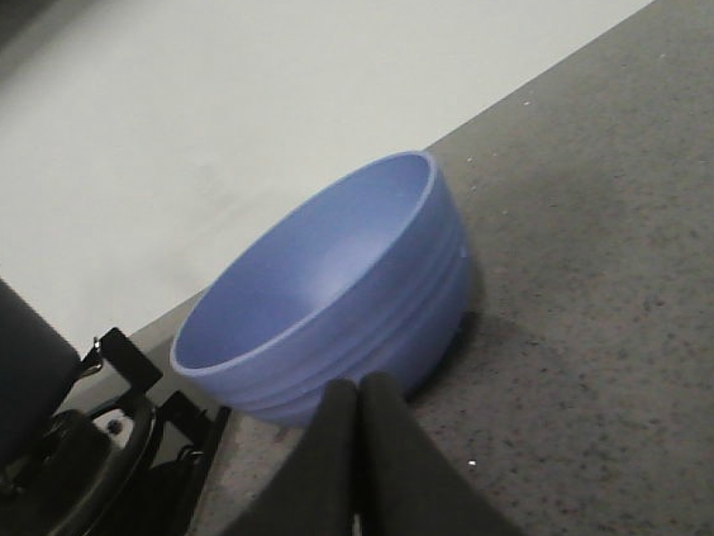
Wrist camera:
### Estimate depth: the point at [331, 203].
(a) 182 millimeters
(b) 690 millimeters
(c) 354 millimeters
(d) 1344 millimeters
(c)

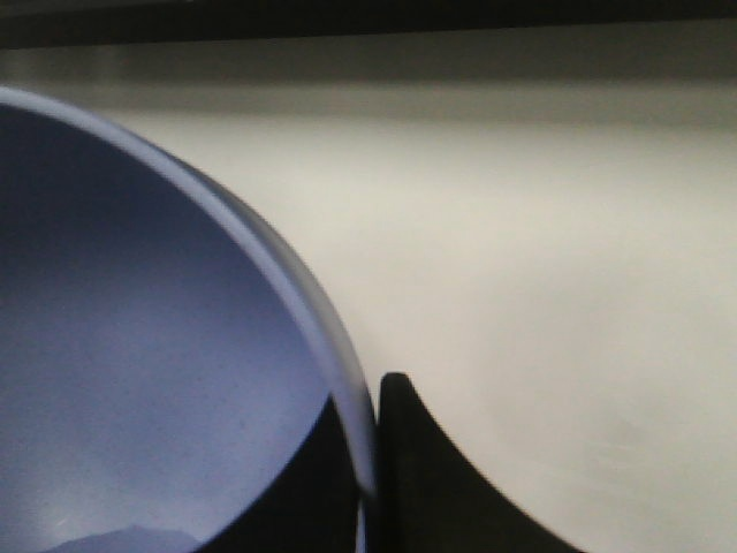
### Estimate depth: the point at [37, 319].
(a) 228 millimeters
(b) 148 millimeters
(b)

